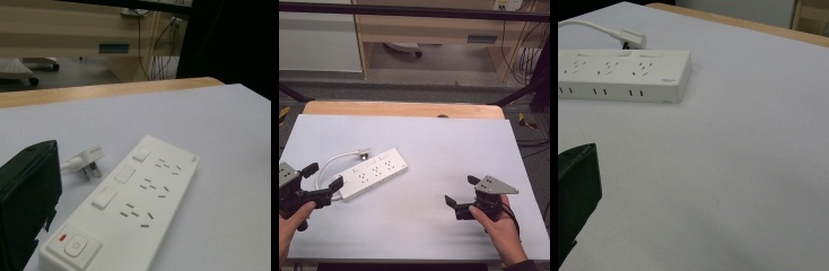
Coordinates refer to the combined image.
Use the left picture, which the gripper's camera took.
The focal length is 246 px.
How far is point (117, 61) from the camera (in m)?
2.08
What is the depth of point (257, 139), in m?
0.46
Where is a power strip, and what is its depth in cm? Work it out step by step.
Position in the image: (120, 208)
Endpoints: (95, 190), (157, 249)
Span in pixels = √((157 - 95)² + (249 - 190)²) = 86 px
Real span ≈ 8.6 cm
Depth = focal length × real span / span in pixels = 246 × 8.6 / 86 = 24.6 cm
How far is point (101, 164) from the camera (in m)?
0.33
